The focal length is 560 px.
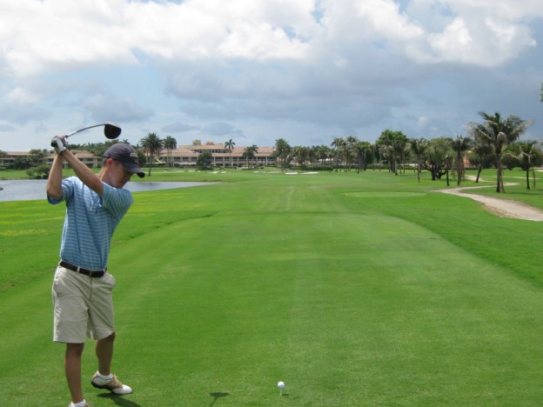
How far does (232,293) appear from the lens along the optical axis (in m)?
9.77

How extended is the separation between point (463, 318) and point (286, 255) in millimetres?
7141

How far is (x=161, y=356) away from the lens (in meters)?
6.48

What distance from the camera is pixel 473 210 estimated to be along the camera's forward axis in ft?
87.3

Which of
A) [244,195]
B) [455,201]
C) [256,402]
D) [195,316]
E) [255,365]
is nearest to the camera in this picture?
[256,402]

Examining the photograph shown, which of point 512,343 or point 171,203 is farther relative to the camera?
point 171,203

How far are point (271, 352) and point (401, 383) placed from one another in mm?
1698

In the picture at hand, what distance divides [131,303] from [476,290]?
556 centimetres

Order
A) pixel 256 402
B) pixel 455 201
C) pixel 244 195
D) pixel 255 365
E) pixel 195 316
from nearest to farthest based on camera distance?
pixel 256 402
pixel 255 365
pixel 195 316
pixel 455 201
pixel 244 195

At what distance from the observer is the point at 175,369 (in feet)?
19.9

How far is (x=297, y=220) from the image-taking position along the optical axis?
24295 mm

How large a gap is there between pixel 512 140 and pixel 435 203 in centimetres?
3037

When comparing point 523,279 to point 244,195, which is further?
point 244,195

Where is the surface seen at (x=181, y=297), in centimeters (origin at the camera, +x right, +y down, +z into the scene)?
(-151, 159, 951)

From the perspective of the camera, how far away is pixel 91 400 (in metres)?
5.58

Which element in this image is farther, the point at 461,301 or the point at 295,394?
the point at 461,301

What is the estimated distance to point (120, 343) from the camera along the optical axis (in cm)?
711

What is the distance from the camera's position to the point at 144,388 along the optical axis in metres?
5.64

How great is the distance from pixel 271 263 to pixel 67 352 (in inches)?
307

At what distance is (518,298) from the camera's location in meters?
7.97

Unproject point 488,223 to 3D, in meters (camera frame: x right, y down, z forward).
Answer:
(6.70, 0.63, 17.12)

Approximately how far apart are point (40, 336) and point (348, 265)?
677cm

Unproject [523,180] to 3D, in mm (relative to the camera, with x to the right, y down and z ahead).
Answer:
(33703, -3086, 74170)
